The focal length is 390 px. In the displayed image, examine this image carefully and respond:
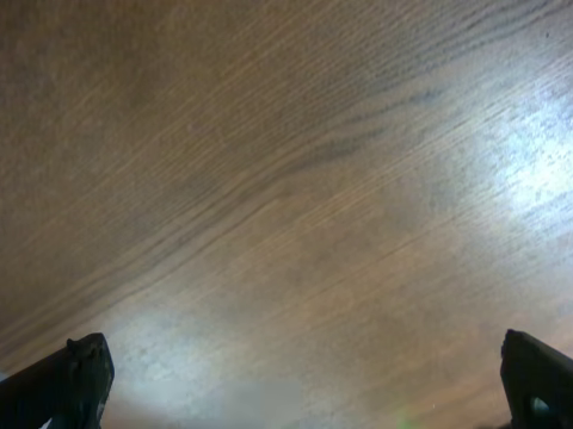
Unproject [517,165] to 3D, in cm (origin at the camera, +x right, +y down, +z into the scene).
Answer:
(13.3, -2.9, 21.8)

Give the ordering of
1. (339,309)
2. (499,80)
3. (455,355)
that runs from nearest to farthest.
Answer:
(499,80) → (339,309) → (455,355)

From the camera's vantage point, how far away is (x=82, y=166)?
0.216 m

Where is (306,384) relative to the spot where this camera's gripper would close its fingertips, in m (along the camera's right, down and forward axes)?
(0.013, 0.101, 0.213)

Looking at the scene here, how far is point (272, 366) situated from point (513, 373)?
236 mm

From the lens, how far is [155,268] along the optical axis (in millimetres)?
250

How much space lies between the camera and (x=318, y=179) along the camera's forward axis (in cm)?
22.1

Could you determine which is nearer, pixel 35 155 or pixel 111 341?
pixel 35 155

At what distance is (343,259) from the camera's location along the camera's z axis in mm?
248

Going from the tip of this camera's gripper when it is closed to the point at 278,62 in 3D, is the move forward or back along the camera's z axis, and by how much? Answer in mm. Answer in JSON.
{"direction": "forward", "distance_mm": 95}

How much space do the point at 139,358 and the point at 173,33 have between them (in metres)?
0.227

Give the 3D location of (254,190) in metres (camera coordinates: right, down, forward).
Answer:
(-0.018, -0.014, 0.224)

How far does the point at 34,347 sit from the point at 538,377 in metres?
0.319

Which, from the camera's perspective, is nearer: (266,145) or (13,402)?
(13,402)

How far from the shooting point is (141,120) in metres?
0.204

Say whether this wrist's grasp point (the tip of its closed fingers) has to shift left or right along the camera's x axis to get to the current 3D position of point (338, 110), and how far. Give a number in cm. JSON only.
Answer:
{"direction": "right", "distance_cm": 2.5}

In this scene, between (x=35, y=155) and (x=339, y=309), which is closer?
(x=35, y=155)

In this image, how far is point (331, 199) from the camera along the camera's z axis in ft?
0.746

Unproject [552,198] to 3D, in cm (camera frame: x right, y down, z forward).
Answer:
(16.1, -1.0, 22.8)

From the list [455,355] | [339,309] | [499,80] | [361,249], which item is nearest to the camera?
[499,80]

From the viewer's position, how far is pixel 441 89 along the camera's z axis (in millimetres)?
197

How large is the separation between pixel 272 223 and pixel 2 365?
23.6 cm

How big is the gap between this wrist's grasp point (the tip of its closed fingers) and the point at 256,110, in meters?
0.140

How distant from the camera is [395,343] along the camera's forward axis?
0.287 m

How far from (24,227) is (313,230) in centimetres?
17.3

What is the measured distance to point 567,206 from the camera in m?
0.231

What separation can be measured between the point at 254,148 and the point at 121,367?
0.669 feet
